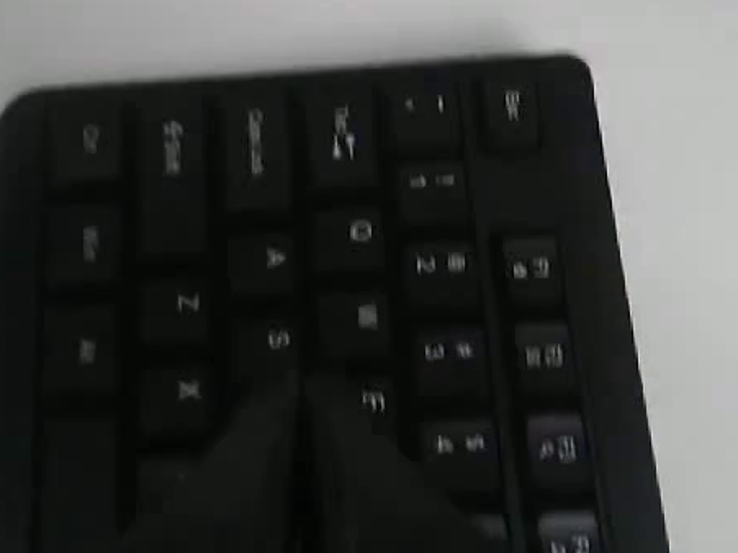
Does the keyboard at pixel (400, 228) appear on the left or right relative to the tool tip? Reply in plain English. For alignment with the keyboard at pixel (400, 228), the direction of travel is right.
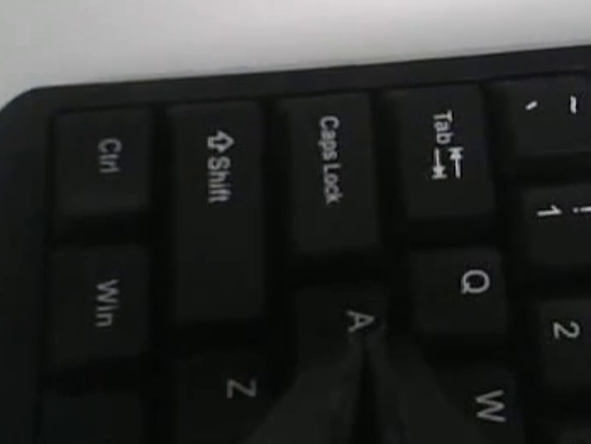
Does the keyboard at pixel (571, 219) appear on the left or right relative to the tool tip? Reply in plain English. For alignment with the keyboard at pixel (571, 219), the direction of travel is right.
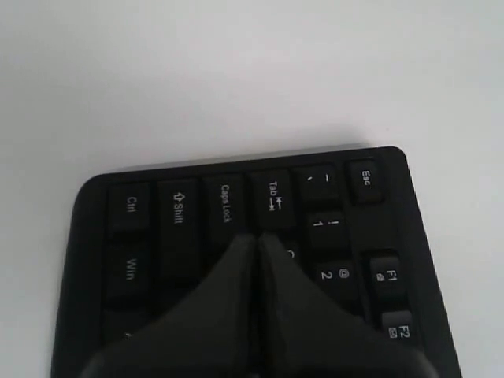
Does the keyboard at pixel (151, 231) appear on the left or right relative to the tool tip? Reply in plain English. For alignment with the keyboard at pixel (151, 231), the direction of travel is left.
